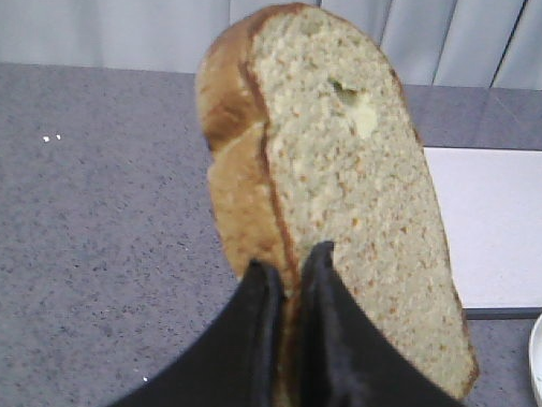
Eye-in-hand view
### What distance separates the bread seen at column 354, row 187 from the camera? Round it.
14 cm

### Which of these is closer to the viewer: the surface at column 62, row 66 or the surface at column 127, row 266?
The surface at column 127, row 266

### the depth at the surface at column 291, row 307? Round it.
11 cm

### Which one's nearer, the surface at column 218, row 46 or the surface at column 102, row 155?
The surface at column 218, row 46

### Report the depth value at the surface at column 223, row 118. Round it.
12 cm

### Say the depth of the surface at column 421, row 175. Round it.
17 cm

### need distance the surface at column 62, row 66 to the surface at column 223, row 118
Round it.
63 cm

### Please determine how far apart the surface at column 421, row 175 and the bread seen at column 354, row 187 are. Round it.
4 cm

